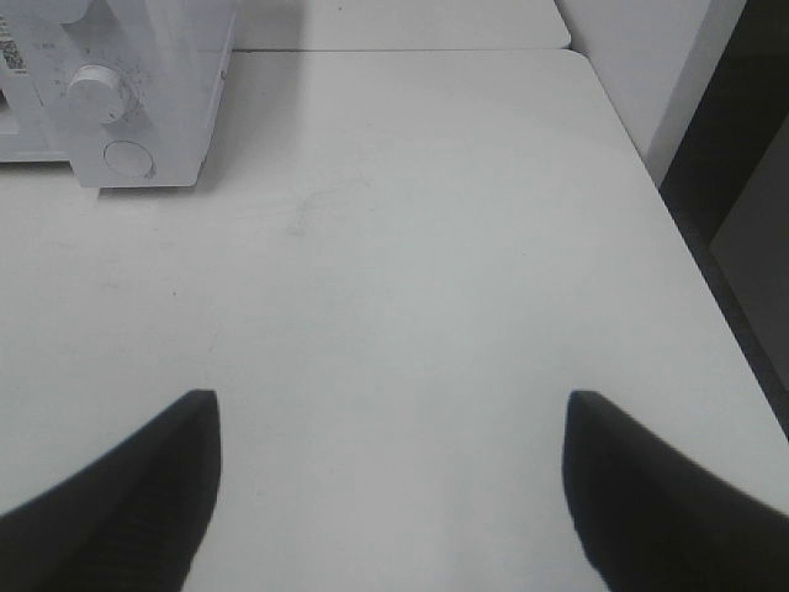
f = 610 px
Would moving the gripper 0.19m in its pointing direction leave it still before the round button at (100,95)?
yes
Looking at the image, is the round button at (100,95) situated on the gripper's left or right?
left
